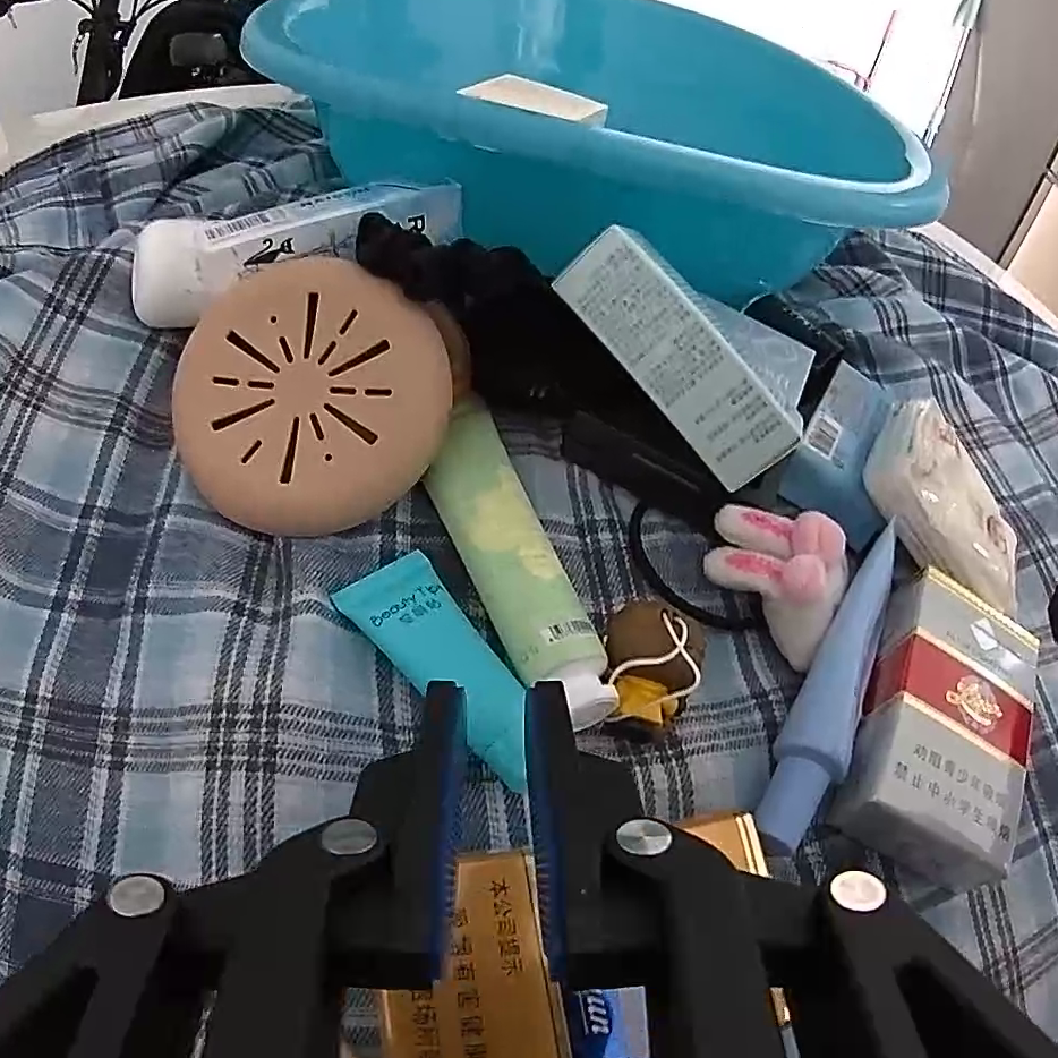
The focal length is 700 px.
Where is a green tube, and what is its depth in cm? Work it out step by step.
Pixel: (504, 537)
Edges: (476, 589), (553, 551)
Apparent size = sqrt((553 - 476)**2 + (589 - 551)**2) = 86 px
True size ~ 2.3 cm
Depth = focal length * true size / apparent size = 700 * 2.3 / 86 = 18.7 cm
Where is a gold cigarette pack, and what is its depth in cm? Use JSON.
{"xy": [483, 1014], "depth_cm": 10.8}
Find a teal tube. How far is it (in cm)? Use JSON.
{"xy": [432, 651], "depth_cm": 16.7}
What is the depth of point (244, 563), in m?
0.182
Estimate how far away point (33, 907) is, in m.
0.119
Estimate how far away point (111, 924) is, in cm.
5.7
